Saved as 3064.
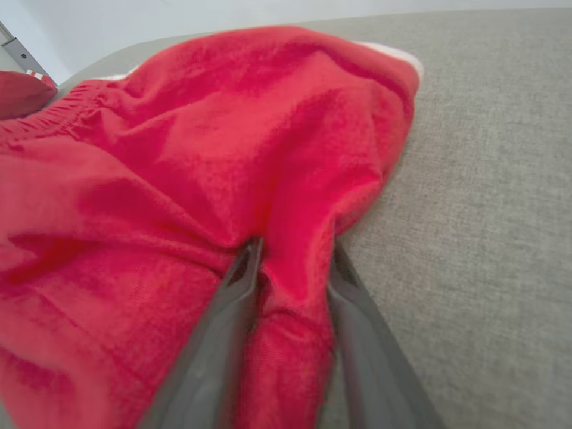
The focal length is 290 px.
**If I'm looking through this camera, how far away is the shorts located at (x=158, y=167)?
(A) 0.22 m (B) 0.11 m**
(B)

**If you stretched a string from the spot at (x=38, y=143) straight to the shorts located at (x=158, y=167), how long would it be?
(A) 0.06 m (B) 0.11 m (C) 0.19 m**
(A)

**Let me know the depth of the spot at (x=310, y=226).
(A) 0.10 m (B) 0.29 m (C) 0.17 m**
(A)

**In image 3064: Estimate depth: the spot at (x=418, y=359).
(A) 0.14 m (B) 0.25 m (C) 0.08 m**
(C)

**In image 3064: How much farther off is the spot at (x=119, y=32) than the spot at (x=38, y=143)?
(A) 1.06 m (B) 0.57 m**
(B)

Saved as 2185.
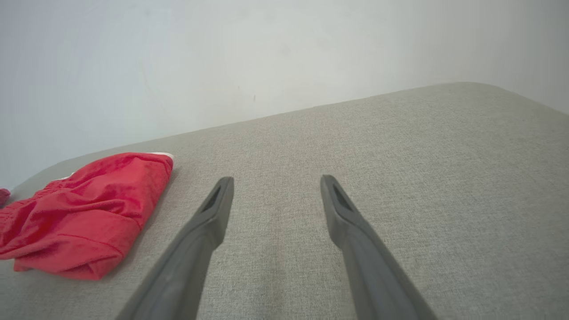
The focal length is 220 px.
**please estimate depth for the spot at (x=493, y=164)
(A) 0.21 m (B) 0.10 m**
(A)

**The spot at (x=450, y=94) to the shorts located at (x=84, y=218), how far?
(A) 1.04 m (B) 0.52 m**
(B)

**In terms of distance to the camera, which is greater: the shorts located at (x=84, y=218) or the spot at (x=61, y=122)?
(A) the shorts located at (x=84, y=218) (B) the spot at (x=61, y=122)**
(B)

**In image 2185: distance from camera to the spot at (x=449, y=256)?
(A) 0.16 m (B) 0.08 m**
(A)

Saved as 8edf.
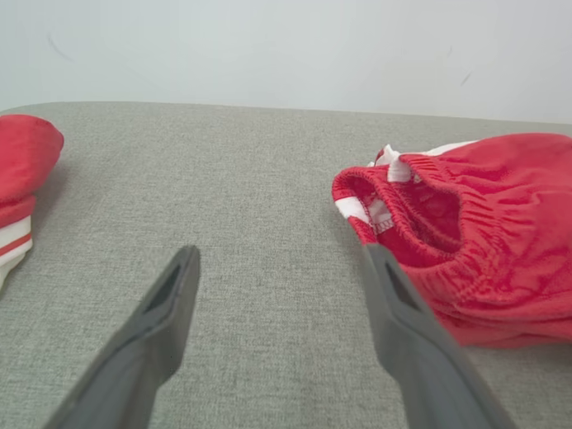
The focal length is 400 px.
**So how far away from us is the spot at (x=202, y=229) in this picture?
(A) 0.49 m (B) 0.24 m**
(B)

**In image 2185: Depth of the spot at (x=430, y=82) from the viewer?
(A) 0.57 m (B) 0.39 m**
(A)

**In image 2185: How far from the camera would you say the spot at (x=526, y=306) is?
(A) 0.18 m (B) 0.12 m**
(B)

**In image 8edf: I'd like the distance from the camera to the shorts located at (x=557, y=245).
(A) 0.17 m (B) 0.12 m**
(A)

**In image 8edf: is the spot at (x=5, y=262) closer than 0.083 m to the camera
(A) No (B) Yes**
(A)

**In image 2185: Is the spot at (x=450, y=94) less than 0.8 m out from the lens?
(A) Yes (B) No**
(A)

